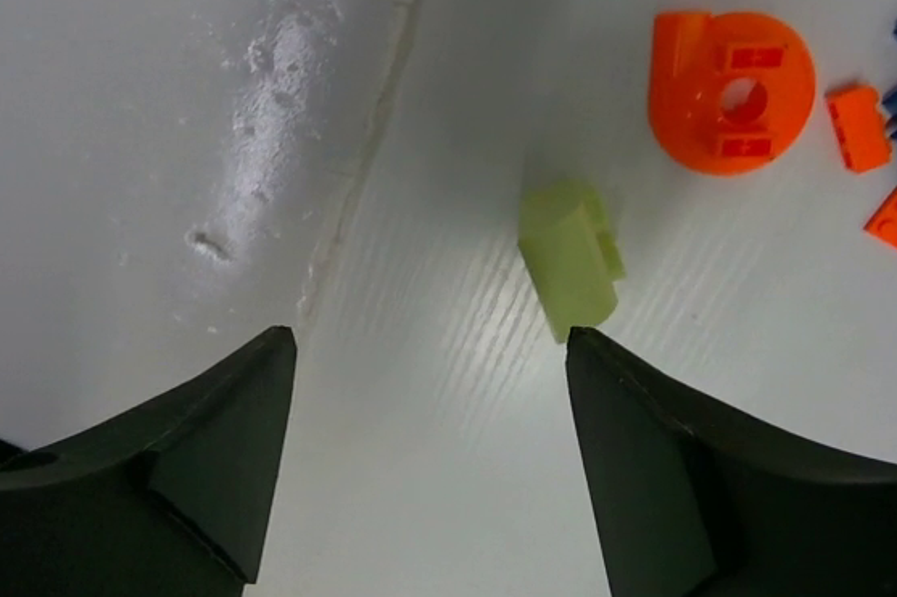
(1) Which way — left or right — should the gripper slide to line up with the orange round lego at pixel (735, 73)?
Solution: Right
(2) left or right: which way does the pale yellow-green lego at pixel (566, 237) go to reach the orange round lego at pixel (735, 73)?
Solution: Right
(3) Is the gripper currently left of the small orange brick at pixel (859, 124)? (yes/no)
Solution: Yes
